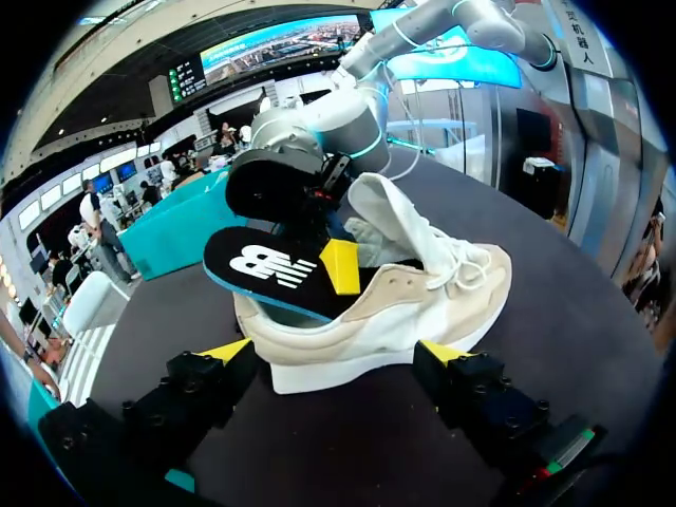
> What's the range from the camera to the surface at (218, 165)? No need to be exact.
Depth: 195 centimetres.
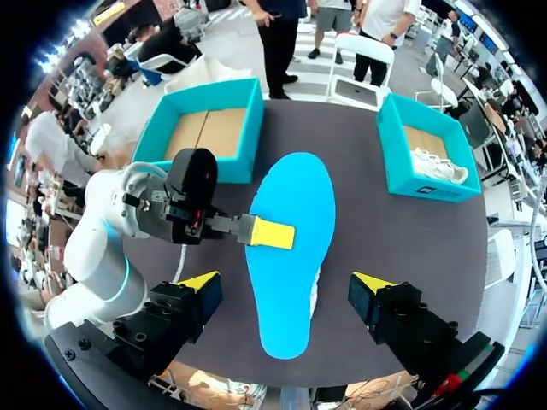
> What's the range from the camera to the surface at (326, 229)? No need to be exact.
Depth: 18 centimetres.
